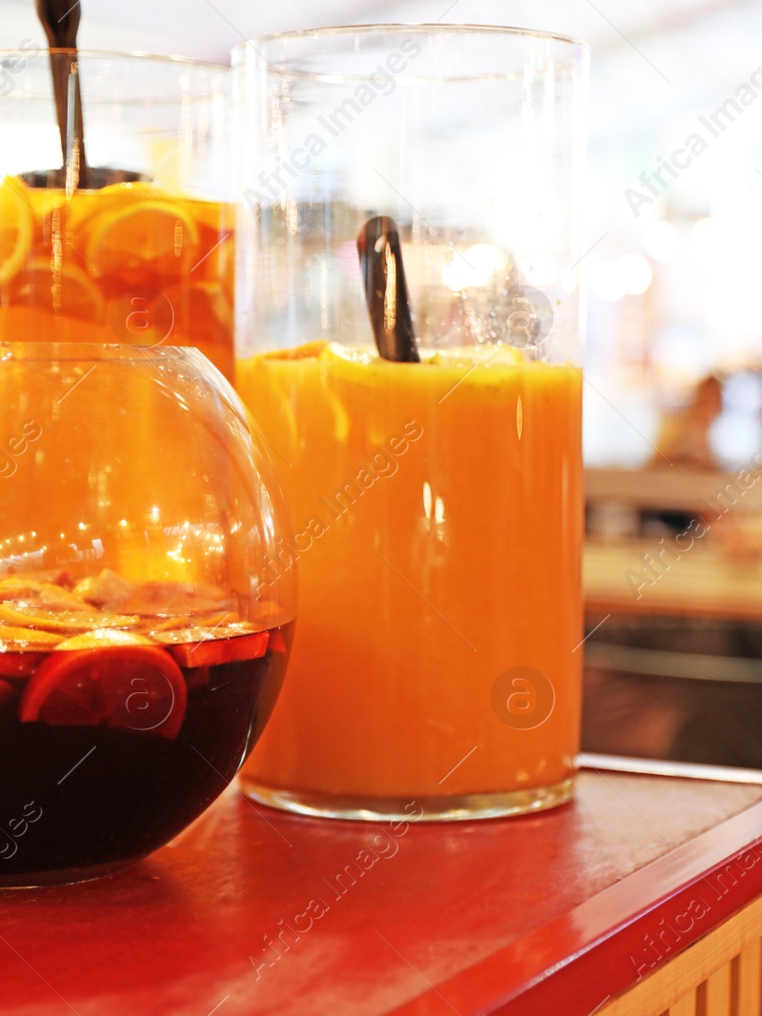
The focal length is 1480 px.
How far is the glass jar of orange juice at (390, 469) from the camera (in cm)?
64.6
